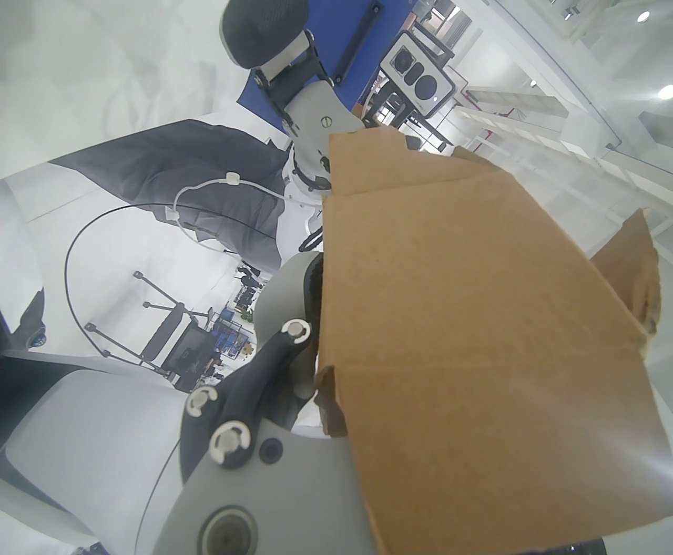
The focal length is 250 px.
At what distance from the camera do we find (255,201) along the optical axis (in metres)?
0.764

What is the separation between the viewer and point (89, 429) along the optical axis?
0.294 meters

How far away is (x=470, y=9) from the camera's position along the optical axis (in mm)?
3840

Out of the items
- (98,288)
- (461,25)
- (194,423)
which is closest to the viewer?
(194,423)

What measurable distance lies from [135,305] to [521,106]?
8.092 m

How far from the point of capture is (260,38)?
145 millimetres

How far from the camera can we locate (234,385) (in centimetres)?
7.3

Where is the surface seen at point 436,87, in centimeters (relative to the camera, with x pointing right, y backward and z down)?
(9.3, -20.7, -16.2)

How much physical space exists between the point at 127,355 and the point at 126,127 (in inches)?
98.68

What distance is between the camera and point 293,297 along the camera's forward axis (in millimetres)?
99

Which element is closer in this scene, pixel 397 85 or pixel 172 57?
pixel 397 85

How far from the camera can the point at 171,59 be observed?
24.2 centimetres

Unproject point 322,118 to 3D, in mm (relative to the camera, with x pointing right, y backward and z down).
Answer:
(-4, -192, -123)

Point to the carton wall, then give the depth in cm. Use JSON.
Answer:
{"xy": [473, 341], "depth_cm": 6.5}

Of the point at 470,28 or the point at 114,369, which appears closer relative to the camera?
the point at 114,369

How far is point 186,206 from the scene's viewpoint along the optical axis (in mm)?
704

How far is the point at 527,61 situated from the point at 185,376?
713.3 cm

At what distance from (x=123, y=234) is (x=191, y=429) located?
1.870 meters
